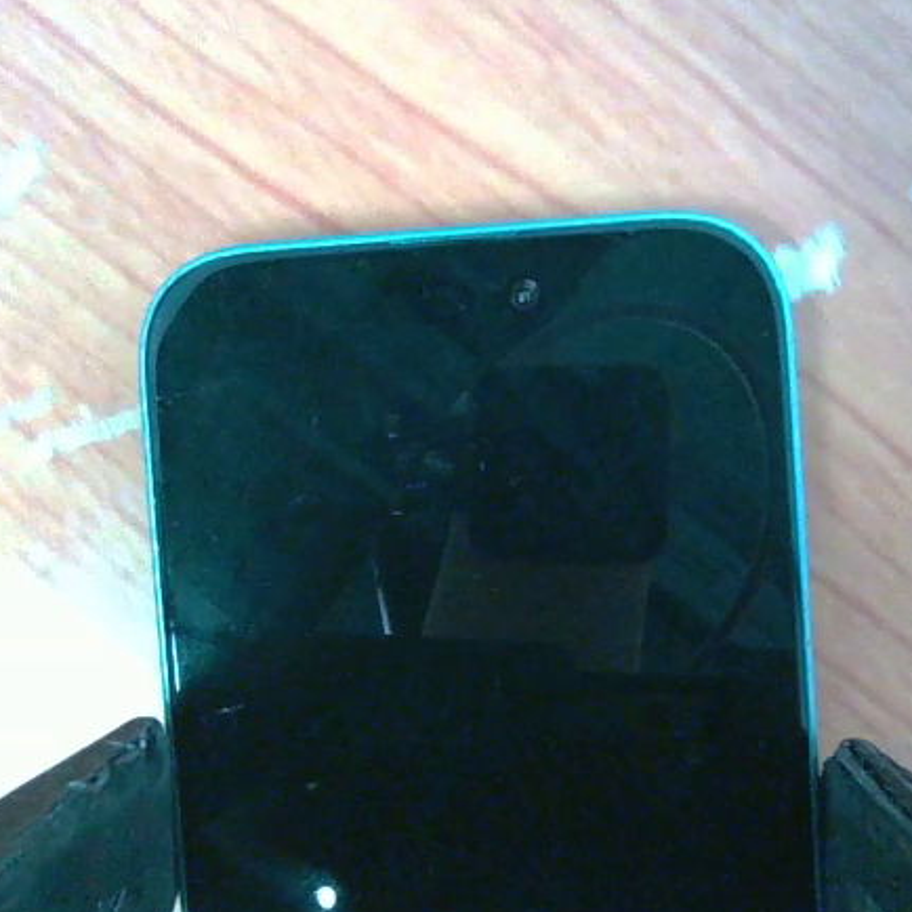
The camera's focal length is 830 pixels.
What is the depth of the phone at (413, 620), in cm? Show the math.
Physical size ≈ 7.2 cm
Opposite edges: (162, 635), (808, 597)
Size in pixels = √((808 − 162)² + (635 − 597)²) = 647 px
Distance from the camera = focal length × physical size ÷ size in pixels = 830 × 7.2 ÷ 647 = 9.2 cm
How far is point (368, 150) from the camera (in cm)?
9.7
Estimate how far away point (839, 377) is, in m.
0.10
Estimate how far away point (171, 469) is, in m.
0.09
